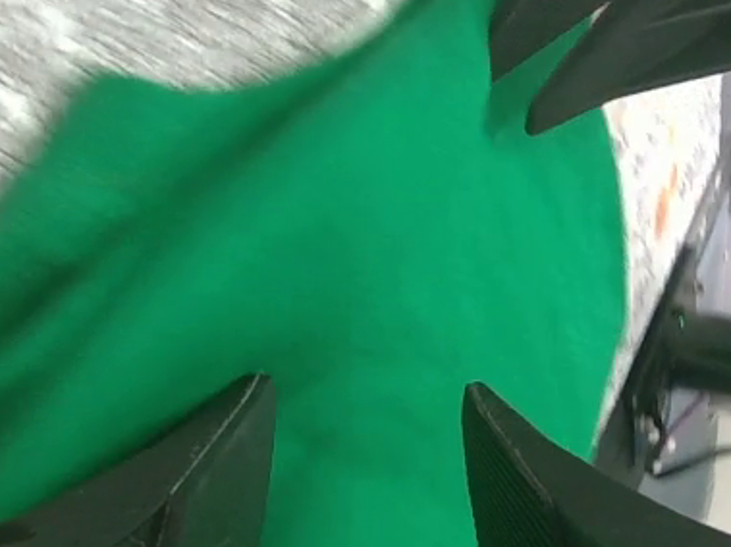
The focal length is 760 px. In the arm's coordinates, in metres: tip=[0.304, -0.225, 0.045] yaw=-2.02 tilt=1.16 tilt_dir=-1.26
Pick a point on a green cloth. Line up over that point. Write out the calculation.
Green cloth: pixel (326, 228)
Going straight down, the gripper lands at: (274, 376)
Gap right in the image ~ 0.018 m
Gap up in the image ~ 0.030 m
Image right, in the arm's axes = (cos(yaw), sin(yaw)) = (cos(-2.02), sin(-2.02)) = (-0.434, -0.901)
Image up, in the arm's axes = (-sin(yaw), cos(yaw)) = (0.901, -0.434)
Move = gap right * image right + gap up * image up = 0.018 * (-0.434, -0.901) + 0.030 * (0.901, -0.434) = (0.019, -0.029) m
New position = tip + move = (0.304, -0.225) + (0.019, -0.029) = (0.323, -0.254) m
Length of the move = sqrt(0.019**2 + (-0.029)**2) = 0.035 m
Lined up before the move (within 0.02 m)? 0.035 >= 0.02, so no
